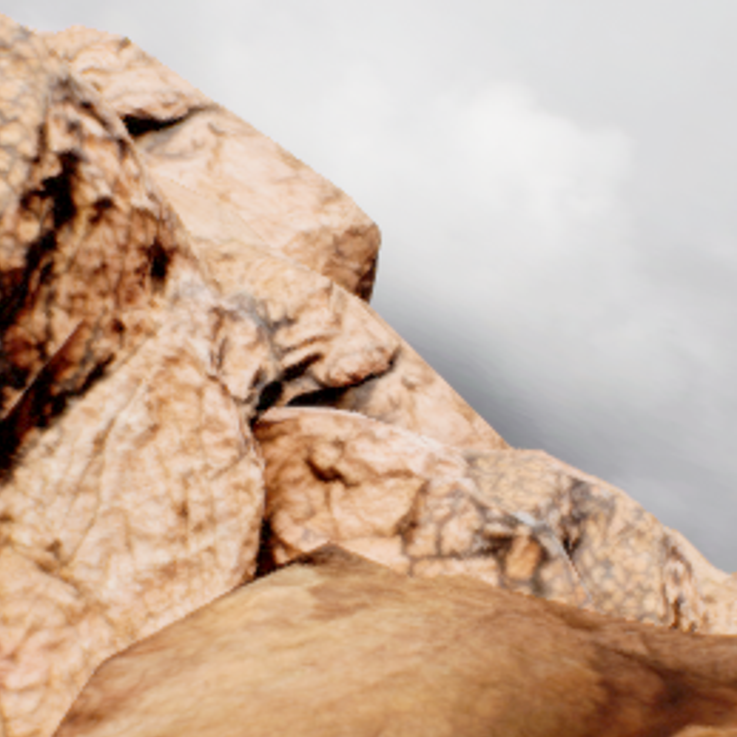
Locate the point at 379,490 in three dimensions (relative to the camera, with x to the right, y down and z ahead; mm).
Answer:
(546, 4814, 34959)

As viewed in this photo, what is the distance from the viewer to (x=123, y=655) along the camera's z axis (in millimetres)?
4943

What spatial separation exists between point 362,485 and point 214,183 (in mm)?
40004

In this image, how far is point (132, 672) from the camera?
4.69 metres

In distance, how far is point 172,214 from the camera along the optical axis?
34.2 meters

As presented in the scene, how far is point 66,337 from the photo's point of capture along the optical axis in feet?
90.8

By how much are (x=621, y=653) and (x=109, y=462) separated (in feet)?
79.9

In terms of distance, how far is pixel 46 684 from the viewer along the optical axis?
25.4m

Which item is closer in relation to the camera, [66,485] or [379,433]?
[66,485]

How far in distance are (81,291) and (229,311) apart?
8.73m

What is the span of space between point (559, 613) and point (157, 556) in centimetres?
2363

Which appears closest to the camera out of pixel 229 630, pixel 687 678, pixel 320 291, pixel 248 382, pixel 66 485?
pixel 229 630

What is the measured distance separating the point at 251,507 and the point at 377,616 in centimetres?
2763

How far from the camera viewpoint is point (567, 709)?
15.3 feet

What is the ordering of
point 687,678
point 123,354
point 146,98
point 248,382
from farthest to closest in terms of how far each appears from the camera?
point 146,98 > point 248,382 > point 123,354 > point 687,678

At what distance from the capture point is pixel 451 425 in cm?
4179

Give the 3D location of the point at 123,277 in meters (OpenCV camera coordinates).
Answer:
(-7.65, -2.79, 29.83)

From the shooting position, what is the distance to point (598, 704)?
4.87 meters

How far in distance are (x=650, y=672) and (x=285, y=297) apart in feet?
107

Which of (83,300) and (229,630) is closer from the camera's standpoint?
(229,630)

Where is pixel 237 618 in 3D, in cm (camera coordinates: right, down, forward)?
(-73, 144, 518)

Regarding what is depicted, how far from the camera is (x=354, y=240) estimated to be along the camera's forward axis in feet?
231

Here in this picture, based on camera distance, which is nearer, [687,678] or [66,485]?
[687,678]
